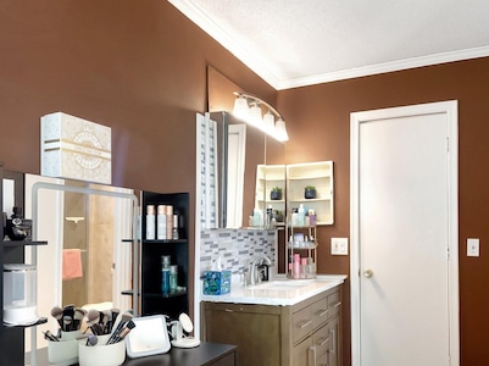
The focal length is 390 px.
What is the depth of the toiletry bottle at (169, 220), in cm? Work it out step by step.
Opposite edges: (169, 204), (169, 240)
Actual size across the view ≈ 17.1 cm
Apparent size = 240 - 204 = 36 px
Depth = focal length · actual size / apparent size = 390 · 17.1 / 36 = 185.3 cm
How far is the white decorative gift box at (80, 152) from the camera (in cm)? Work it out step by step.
Opposite edges: (74, 116), (74, 180)
Actual size across the view ≈ 24.0 cm
Apparent size = 180 - 116 = 64 px
Depth = focal length · actual size / apparent size = 390 · 24.0 / 64 = 146.2 cm
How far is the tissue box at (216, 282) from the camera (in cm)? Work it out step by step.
Opposite edges: (202, 282), (231, 282)
Actual size across the view ≈ 16.9 cm
Apparent size = 231 - 202 = 29 px
Depth = focal length · actual size / apparent size = 390 · 16.9 / 29 = 227.3 cm
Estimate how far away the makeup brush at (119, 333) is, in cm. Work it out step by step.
Opposite edges: (132, 320), (108, 344)
Actual size across the view ≈ 12.8 cm
Apparent size = √((132 - 108)² + (344 - 320)²) = 34 px
Depth = focal length · actual size / apparent size = 390 · 12.8 / 34 = 146.8 cm
